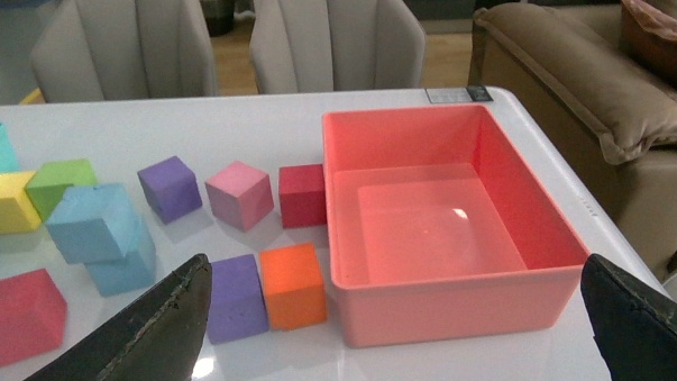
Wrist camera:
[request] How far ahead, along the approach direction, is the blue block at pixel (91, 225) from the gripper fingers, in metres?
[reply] 0.271 m
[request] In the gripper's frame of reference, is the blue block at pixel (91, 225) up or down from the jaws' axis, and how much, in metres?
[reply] 0.199 m down
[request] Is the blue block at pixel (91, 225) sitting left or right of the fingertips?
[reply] left
